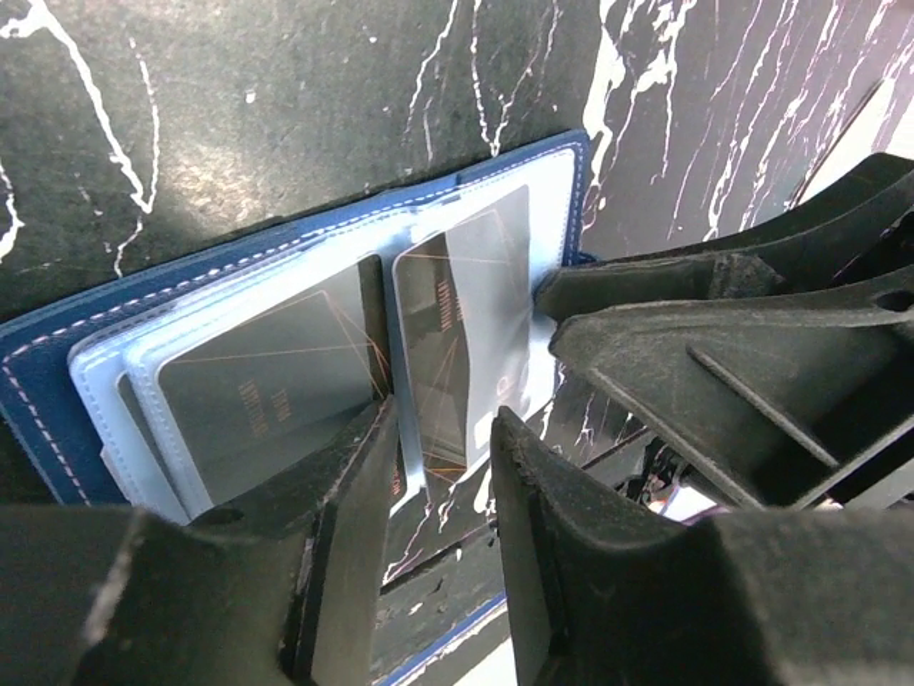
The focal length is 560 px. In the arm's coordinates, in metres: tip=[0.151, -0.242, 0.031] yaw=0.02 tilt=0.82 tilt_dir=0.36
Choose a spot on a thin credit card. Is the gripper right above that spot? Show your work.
Thin credit card: at (461, 282)
Going straight down, the gripper lands at: (422, 405)
Offset right in the picture ≈ 0.016 m
Offset up in the picture ≈ 0.032 m
Picture right, in the arm's axes = (cos(yaw), sin(yaw)) = (cos(0.02), sin(0.02)) = (1.000, 0.020)
Picture up, in the arm's axes = (-sin(yaw), cos(yaw)) = (-0.020, 1.000)
Move = offset right × picture right + offset up × picture up = 0.016 × (1.000, 0.020) + 0.032 × (-0.020, 1.000) = (0.015, 0.032) m
New position = tip + move = (0.151, -0.242) + (0.015, 0.032) = (0.166, -0.210) m
Length of the move = √(0.015² + 0.032²) = 0.035 m
Lined up (within 0.02 m)? 0.035 ≥ 0.02, so no
